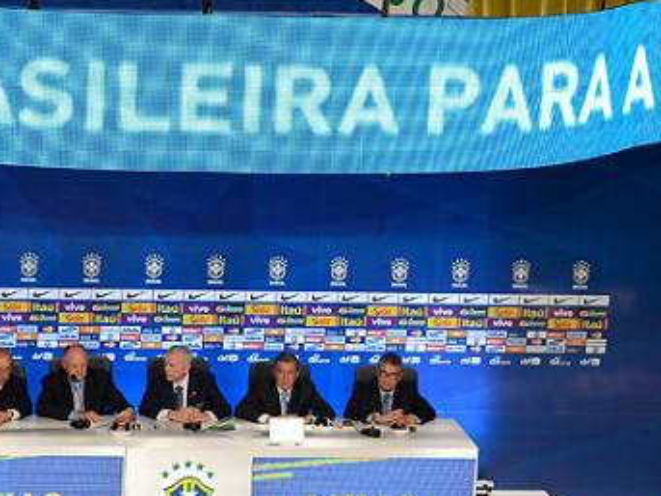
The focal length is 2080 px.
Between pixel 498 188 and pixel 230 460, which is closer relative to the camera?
pixel 230 460

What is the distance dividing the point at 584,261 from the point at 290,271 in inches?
57.4

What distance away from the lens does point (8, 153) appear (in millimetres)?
9307

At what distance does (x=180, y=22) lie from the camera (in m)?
9.30

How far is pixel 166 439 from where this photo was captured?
27.6 feet

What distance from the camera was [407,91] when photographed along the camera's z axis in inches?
375

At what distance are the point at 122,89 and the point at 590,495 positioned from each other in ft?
10.4

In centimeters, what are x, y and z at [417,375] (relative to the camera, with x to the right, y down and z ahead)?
(41, 60, 985)

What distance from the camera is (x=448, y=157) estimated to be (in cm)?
962

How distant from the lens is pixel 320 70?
9436 mm

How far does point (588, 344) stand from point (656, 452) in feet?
2.22

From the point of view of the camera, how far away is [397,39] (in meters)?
9.48

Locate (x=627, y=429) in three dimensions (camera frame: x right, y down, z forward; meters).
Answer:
(1.47, 0.90, 10.50)

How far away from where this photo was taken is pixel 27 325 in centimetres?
983

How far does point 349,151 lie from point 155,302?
3.97ft

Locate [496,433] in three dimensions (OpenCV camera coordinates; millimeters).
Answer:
(816, 914, 10367)

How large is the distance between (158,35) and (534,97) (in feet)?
5.72

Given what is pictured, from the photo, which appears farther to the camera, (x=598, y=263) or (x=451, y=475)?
(x=598, y=263)

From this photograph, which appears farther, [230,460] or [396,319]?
[396,319]

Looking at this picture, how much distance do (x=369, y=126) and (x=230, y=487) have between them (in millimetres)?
1951

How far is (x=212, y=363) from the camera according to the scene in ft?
32.9
